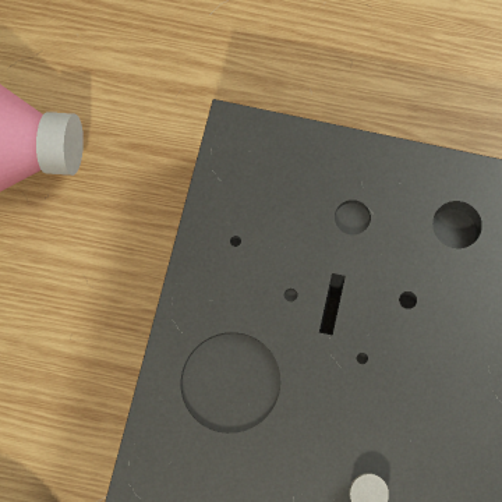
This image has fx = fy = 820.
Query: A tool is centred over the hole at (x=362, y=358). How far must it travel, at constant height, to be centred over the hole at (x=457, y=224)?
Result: approximately 7.3 centimeters
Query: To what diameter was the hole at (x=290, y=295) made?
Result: approximately 0.6 centimeters
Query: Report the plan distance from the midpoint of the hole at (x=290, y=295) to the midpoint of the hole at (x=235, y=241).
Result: approximately 3.4 centimeters
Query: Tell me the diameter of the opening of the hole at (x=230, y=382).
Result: approximately 4.2 centimeters
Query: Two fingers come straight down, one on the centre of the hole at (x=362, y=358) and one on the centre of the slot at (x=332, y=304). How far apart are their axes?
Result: approximately 2.7 centimeters
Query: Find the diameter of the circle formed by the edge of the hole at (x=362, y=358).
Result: approximately 0.5 centimeters
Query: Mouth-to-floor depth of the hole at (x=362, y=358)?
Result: approximately 0.5 centimeters
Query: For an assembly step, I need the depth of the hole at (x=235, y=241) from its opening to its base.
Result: approximately 0.5 centimeters
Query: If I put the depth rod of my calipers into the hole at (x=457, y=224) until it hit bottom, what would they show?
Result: approximately 1.3 centimeters
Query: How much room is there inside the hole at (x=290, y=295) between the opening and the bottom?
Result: approximately 0.4 centimeters
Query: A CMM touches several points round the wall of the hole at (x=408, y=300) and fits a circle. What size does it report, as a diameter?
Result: approximately 0.8 centimeters
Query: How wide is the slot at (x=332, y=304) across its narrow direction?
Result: approximately 0.6 centimeters
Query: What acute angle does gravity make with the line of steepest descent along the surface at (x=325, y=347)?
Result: approximately 90°
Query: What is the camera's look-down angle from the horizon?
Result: approximately 76°
